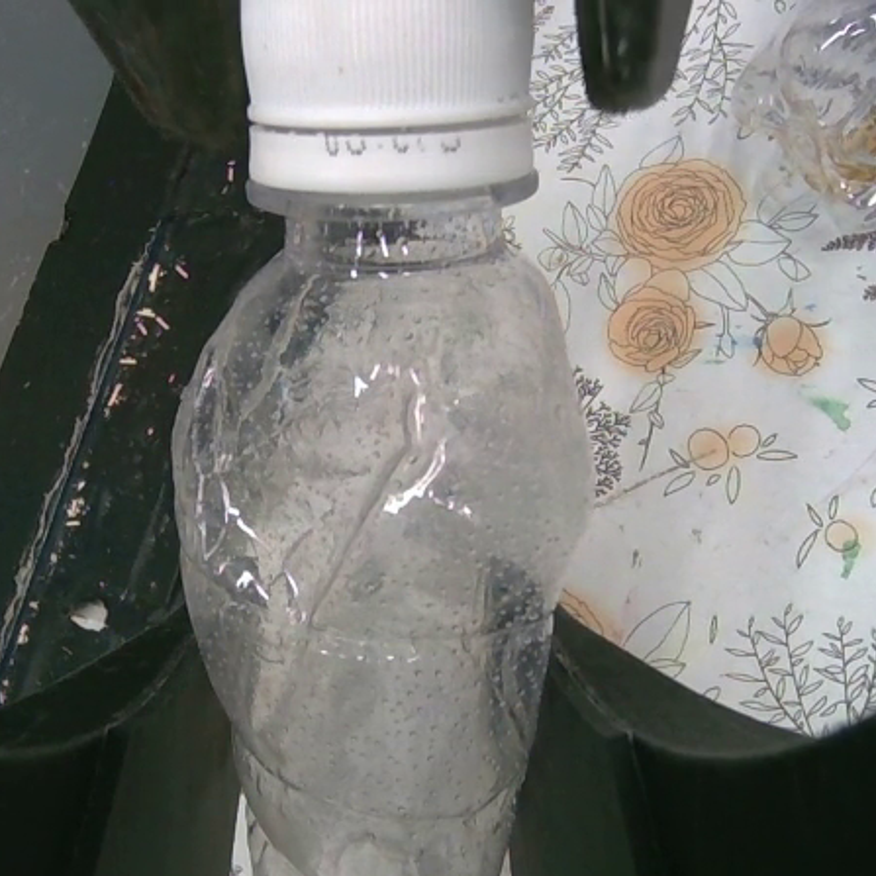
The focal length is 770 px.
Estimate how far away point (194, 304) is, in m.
0.310
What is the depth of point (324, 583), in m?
0.082
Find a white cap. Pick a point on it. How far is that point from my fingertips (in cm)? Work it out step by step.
Where the fingertips would meet: pixel (375, 578), depth ≈ 14.9 cm
White cap: pixel (379, 97), depth ≈ 7.0 cm
Forward = object depth − fingertip depth = 7.0 − 14.9 = -7.9 cm
Right of the fingertips ≈ 0.1 cm
Down from the fingertips ≈ -5.4 cm
Total distance = √(forward² + right² + down²) = √((-7.9)² + 0.1² + (-5.4)²) = 9.6 cm
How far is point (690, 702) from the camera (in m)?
0.082
